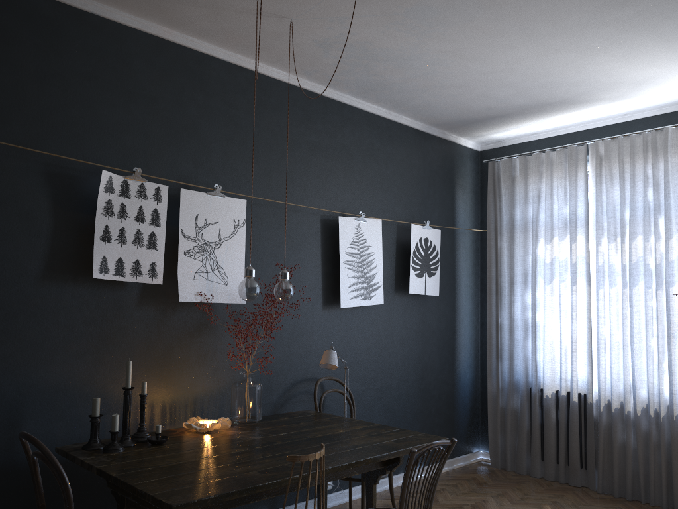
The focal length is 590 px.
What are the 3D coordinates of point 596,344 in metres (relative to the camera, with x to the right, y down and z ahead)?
(2.04, 0.64, 4.65)

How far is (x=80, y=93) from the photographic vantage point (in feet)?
10.1

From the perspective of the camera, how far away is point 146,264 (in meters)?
3.19

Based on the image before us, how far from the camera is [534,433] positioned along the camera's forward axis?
496cm

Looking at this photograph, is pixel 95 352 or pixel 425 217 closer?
pixel 95 352

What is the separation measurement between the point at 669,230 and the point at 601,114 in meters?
1.12

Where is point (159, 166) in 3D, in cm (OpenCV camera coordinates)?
(-103, -56, 337)

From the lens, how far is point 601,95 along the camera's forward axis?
4358 millimetres

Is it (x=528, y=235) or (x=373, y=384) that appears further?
(x=528, y=235)

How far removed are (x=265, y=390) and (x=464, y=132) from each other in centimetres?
298

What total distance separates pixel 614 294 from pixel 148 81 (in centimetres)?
366

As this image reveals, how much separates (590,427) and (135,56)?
4192 millimetres

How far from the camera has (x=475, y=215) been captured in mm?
5658

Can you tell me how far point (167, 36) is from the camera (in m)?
3.41

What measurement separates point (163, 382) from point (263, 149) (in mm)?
1619

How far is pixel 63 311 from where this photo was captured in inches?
117

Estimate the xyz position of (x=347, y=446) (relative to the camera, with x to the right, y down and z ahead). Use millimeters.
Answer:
(41, 896, 2885)

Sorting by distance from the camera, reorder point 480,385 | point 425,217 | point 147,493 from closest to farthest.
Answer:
point 147,493
point 425,217
point 480,385

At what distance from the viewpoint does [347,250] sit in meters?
4.28

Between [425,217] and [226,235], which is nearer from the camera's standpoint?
[226,235]

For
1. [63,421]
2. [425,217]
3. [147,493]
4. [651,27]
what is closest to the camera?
[147,493]

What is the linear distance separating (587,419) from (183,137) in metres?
3.70

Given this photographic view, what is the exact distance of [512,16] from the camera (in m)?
3.20
